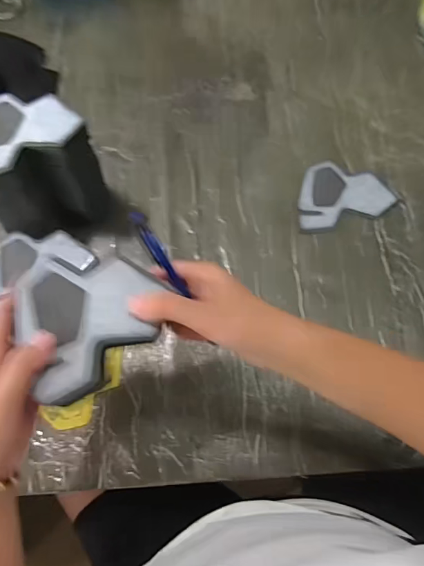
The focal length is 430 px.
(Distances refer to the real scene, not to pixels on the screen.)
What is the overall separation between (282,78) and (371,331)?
1.233 ft

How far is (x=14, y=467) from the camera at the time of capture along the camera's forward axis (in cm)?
31.5

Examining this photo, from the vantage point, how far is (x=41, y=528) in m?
1.037

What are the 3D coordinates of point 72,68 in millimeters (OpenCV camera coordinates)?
(-199, -301, 658)

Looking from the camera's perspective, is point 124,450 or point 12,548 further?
point 124,450

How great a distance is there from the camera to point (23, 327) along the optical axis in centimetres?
31.9

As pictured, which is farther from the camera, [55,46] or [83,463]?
[55,46]

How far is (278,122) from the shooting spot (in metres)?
0.607

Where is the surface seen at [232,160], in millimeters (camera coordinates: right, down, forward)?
(27, -157, 593)

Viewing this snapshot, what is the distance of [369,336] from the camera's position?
1.630ft

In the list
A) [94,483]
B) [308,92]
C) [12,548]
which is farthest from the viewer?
[308,92]

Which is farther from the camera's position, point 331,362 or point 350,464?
point 350,464

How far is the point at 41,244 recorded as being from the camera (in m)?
0.488

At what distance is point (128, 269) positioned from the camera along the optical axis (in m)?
0.324

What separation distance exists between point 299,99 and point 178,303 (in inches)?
16.90

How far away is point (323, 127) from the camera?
60.2 centimetres

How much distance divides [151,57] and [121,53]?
4.5 centimetres

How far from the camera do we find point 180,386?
0.477 m

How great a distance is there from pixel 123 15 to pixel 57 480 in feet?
2.156

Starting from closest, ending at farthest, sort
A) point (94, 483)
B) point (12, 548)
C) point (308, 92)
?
point (12, 548) → point (94, 483) → point (308, 92)

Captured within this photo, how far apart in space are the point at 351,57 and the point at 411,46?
0.082 metres

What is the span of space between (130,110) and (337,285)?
14.67 inches

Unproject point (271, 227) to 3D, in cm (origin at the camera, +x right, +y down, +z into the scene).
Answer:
(7.4, -6.7, 55.3)
